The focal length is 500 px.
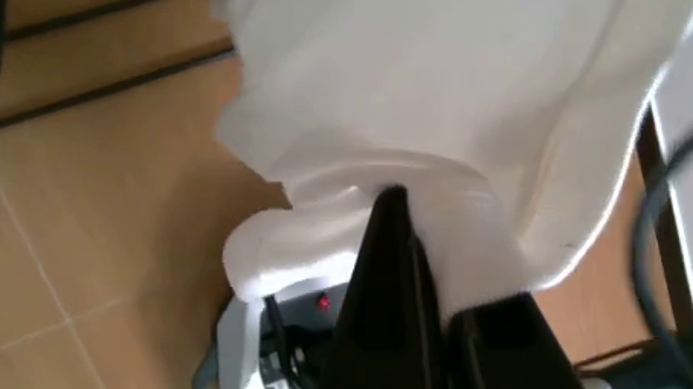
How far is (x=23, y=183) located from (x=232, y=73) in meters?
0.522

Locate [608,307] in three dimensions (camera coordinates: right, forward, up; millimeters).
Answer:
(861, 1561, -371)

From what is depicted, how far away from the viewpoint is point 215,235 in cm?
125.3

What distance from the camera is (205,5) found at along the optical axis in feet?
4.028

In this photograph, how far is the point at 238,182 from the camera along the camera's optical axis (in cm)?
126.3

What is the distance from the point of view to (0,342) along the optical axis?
46.00 inches

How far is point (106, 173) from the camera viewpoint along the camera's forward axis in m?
1.199

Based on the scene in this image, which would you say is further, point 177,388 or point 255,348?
point 177,388

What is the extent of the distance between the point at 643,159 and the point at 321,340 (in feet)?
3.766

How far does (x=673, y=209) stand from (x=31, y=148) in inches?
69.20

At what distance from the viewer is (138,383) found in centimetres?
124.1

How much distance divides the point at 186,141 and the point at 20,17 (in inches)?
16.45

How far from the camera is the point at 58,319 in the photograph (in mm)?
1192

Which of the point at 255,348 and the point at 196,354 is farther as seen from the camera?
the point at 196,354

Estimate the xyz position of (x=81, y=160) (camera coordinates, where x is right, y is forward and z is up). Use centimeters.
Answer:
(-59.7, 118.7, 7.5)

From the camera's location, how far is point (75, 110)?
3.876ft

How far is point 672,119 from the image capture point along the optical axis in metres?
1.386

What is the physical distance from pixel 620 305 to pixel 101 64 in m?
1.645

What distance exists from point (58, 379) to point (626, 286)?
5.387ft

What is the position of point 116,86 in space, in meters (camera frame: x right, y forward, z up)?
(-0.519, 1.195, 0.245)
